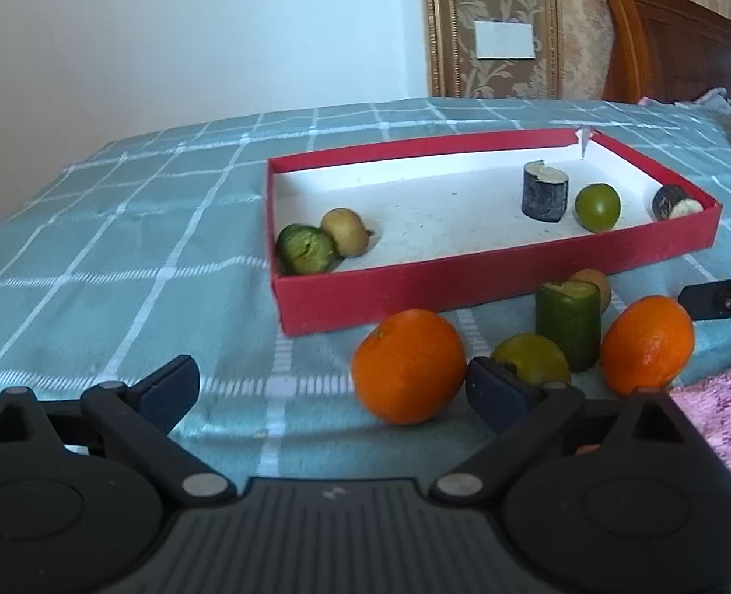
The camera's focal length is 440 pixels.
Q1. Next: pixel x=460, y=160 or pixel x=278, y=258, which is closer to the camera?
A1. pixel x=278, y=258

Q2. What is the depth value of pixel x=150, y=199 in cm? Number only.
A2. 37.2

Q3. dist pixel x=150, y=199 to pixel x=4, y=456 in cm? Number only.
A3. 37.0

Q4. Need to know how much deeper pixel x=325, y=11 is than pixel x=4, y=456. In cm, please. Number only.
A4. 71.3

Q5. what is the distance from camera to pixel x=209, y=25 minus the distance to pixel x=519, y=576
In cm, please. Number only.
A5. 66.2

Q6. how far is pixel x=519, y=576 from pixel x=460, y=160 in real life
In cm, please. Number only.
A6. 36.1

